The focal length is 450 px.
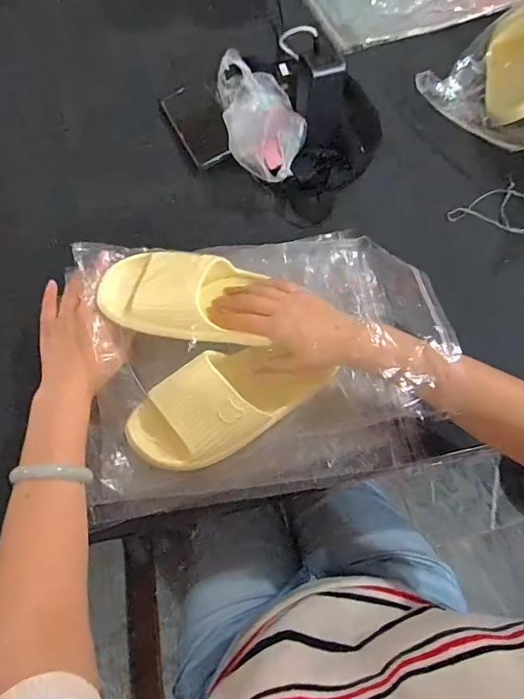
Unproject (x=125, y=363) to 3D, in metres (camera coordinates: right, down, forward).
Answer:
(-0.147, 0.015, 0.487)

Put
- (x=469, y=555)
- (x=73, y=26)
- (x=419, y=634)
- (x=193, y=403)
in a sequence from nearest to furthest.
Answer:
(x=419, y=634)
(x=193, y=403)
(x=73, y=26)
(x=469, y=555)

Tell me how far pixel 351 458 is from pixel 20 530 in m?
0.316

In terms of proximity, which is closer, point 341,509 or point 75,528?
point 75,528

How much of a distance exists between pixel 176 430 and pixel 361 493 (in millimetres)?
328

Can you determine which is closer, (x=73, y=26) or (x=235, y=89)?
(x=235, y=89)

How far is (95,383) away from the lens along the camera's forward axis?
0.461 meters

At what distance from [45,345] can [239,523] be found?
1.141 feet

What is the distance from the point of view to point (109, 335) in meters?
0.486

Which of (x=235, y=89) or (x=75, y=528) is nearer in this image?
(x=75, y=528)

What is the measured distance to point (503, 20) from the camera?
71.3 centimetres

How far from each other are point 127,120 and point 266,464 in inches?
23.33

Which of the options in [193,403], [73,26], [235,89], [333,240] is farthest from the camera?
[73,26]

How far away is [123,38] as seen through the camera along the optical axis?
84.2 cm

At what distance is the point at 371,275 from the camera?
582mm

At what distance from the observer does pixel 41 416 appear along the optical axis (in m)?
0.437

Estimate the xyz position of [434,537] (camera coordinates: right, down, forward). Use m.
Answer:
(0.465, 0.505, 1.190)

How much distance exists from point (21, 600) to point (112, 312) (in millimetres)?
271

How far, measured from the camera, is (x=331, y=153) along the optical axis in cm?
64.7

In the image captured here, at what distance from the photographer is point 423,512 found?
47.34 inches

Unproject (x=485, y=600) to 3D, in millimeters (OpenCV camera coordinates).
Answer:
(585, 656, 1150)

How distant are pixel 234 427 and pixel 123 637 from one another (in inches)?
38.14

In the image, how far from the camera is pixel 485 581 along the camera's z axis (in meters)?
1.164
